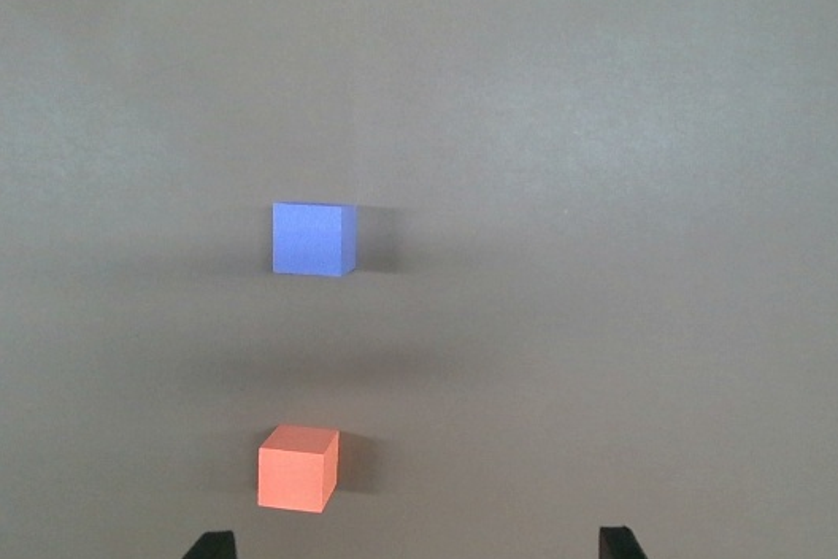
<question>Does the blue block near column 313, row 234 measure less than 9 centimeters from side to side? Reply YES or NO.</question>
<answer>YES.</answer>
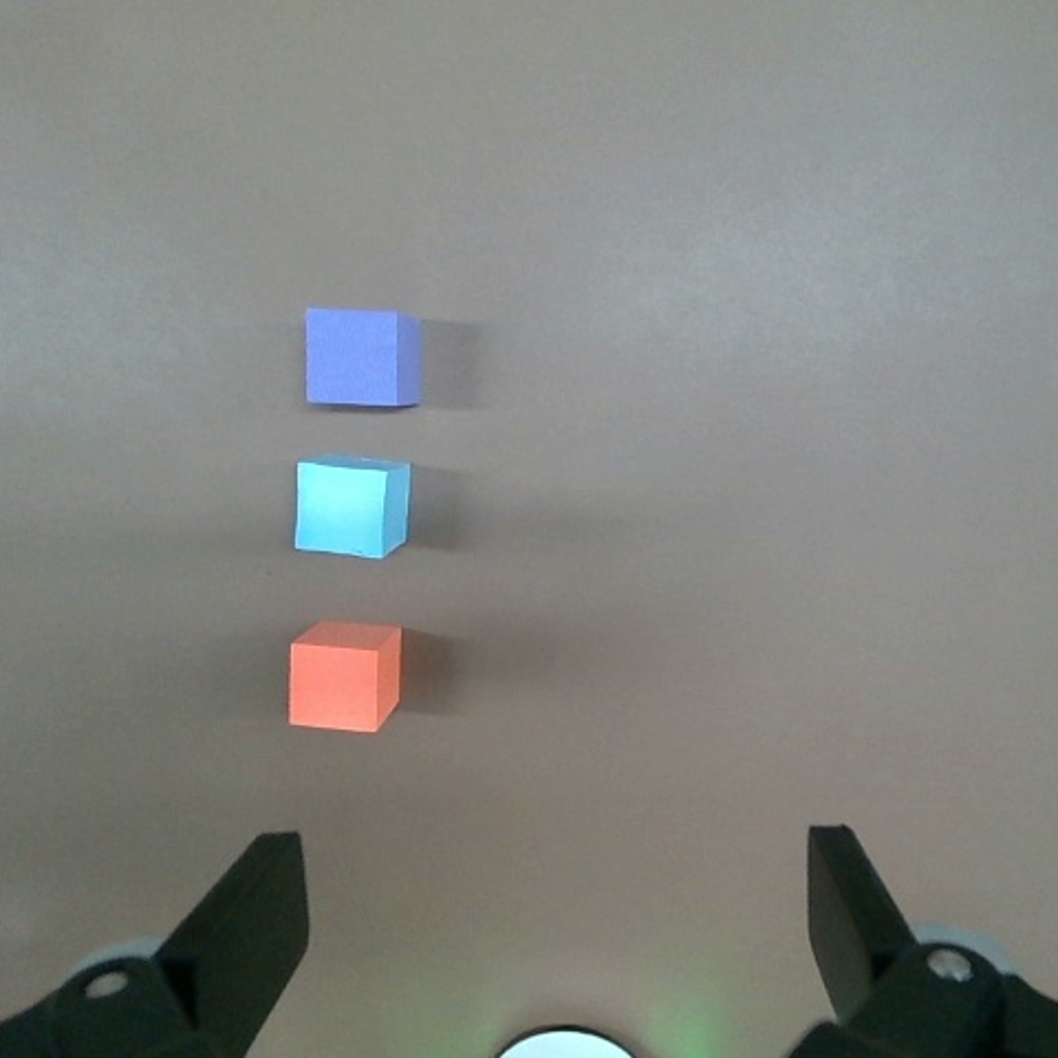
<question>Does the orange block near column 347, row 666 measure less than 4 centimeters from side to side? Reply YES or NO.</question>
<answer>NO.</answer>
